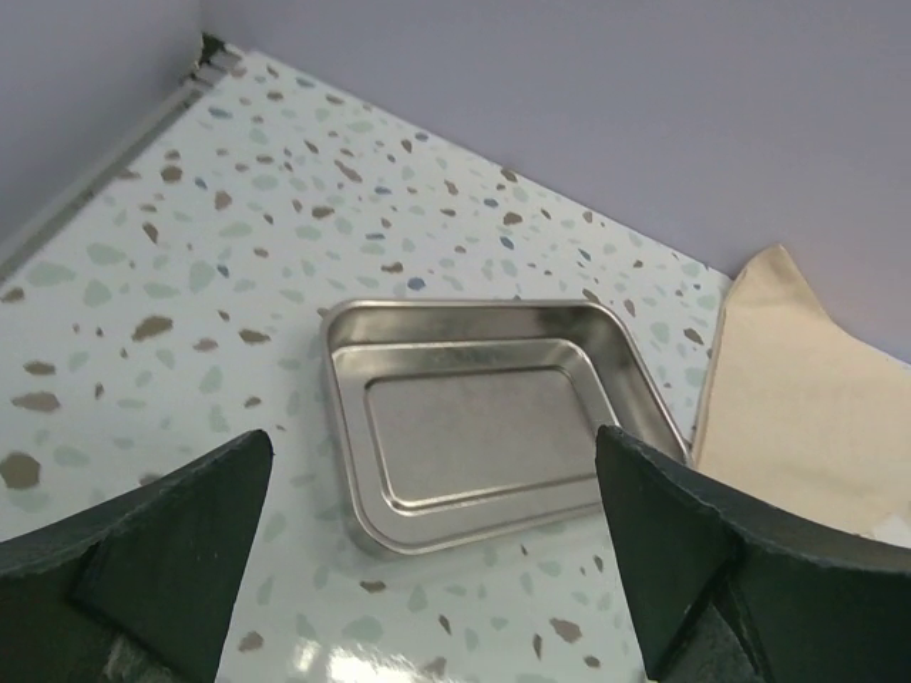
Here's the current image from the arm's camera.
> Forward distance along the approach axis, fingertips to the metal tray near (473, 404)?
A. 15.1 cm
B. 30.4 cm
A. 15.1 cm
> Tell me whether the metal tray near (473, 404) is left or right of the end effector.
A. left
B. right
B. right
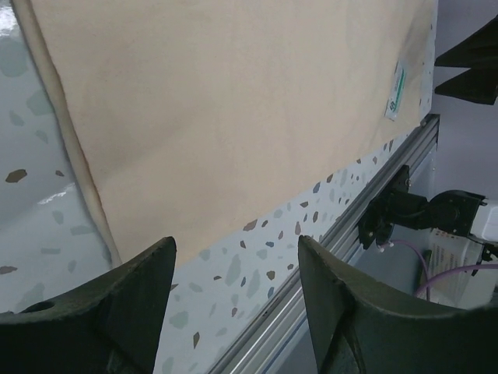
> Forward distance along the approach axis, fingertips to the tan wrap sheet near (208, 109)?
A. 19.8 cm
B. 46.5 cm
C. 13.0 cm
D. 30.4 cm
C. 13.0 cm
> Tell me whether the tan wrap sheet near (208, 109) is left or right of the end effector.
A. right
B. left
B. left
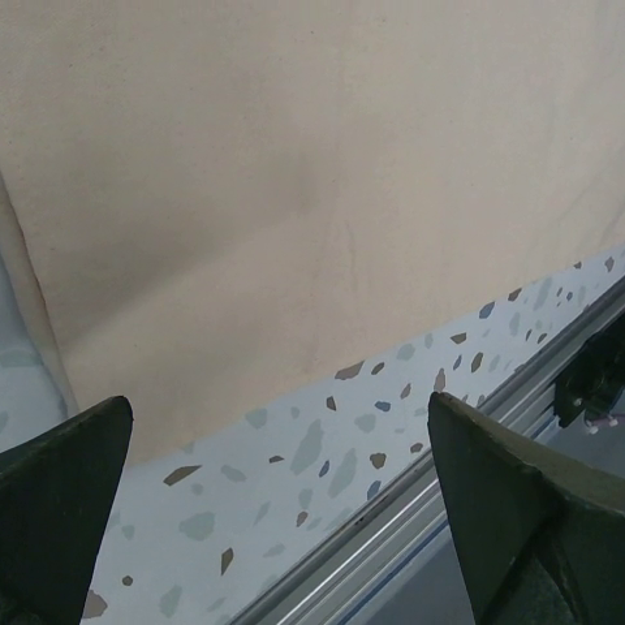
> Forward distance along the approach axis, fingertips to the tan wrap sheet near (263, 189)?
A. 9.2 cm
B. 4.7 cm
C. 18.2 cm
A. 9.2 cm
